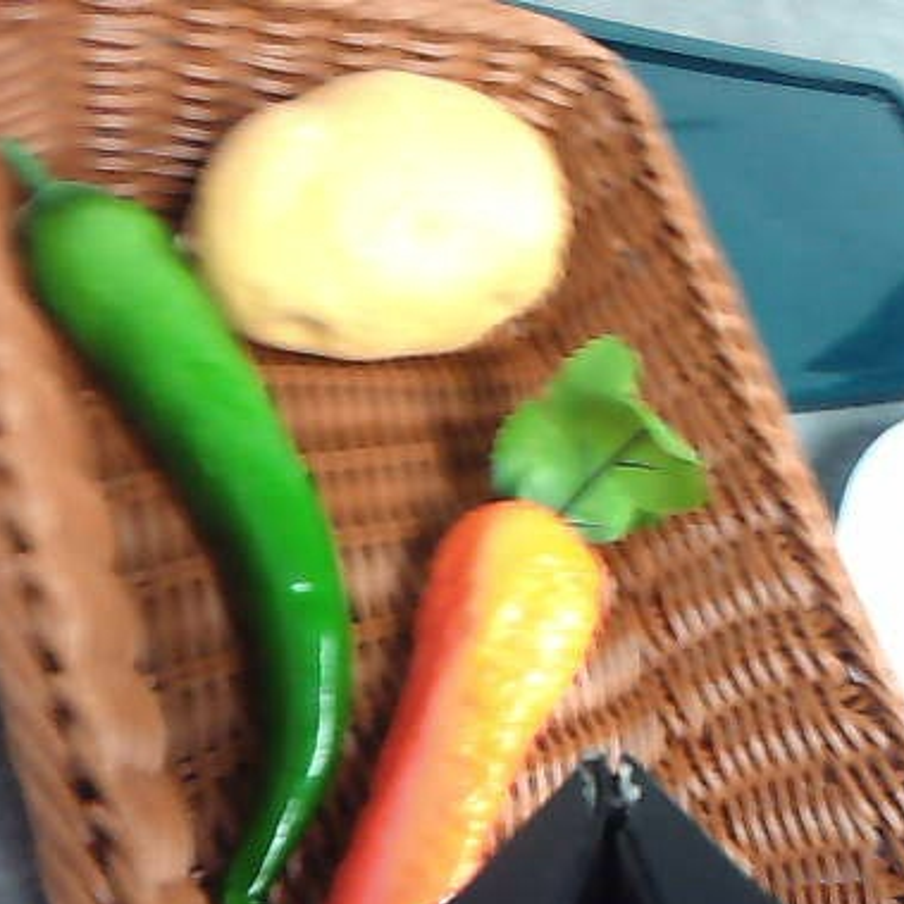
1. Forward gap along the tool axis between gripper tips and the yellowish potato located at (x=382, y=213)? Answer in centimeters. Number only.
13.4
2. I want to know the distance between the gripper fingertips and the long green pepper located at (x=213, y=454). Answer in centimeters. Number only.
13.3
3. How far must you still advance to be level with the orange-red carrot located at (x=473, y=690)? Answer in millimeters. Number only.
93
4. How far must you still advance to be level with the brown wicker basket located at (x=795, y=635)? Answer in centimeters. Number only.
14.4
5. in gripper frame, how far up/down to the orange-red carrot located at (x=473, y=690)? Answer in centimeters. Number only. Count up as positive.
-3.3
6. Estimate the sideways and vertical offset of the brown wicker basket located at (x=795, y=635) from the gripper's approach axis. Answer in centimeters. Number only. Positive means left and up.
[-4.8, -4.2]
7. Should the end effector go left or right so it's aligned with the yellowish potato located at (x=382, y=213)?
left
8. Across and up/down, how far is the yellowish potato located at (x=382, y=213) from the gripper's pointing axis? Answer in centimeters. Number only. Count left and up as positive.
[4.9, 6.2]
